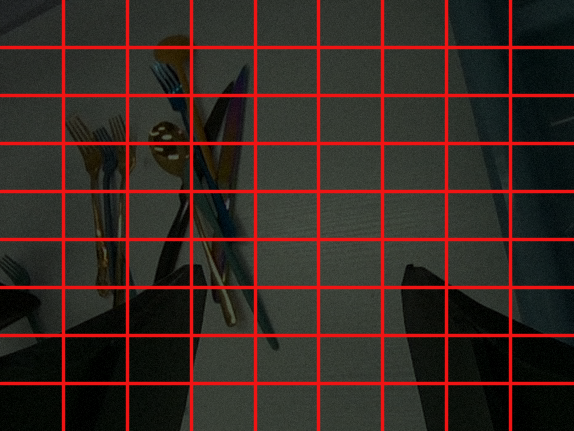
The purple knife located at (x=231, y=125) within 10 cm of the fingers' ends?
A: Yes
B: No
B
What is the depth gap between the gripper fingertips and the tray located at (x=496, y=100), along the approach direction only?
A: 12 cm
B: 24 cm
A
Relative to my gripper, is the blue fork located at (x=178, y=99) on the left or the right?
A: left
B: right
A
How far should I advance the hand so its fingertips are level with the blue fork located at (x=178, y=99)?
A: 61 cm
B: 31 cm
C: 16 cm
B
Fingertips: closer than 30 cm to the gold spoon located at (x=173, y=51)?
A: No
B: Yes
A
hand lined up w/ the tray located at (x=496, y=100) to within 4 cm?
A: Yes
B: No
B
